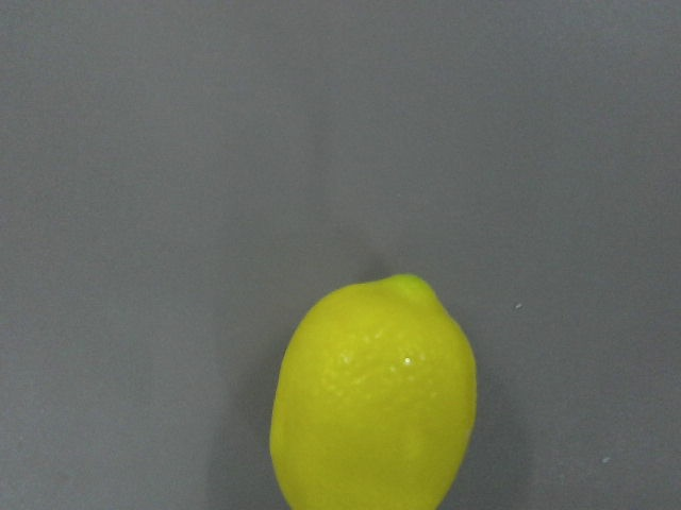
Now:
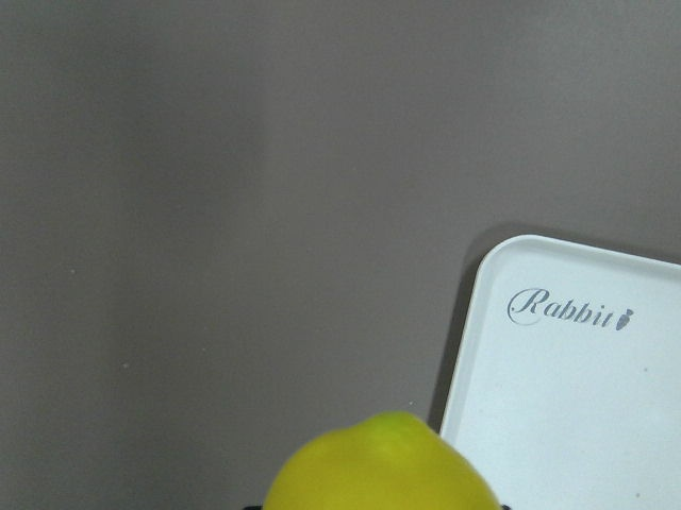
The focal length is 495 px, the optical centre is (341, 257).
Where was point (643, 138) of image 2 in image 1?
out of view
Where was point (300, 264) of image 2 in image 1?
out of view
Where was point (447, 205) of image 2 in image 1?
out of view
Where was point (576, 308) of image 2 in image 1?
out of view
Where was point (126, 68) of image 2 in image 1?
out of view
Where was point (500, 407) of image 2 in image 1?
out of view
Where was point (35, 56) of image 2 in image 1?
out of view
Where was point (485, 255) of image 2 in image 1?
out of view
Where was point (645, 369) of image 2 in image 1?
out of view
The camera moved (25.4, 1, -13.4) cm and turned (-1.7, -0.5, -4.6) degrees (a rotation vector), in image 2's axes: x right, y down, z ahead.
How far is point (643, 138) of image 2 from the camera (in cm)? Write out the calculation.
Match in image 1: out of view, so can't triangulate
Depth by eye ≈ 33.7 cm
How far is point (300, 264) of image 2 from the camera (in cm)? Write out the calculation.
Match in image 1: out of view, so can't triangulate
Depth by eye ≈ 33.7 cm
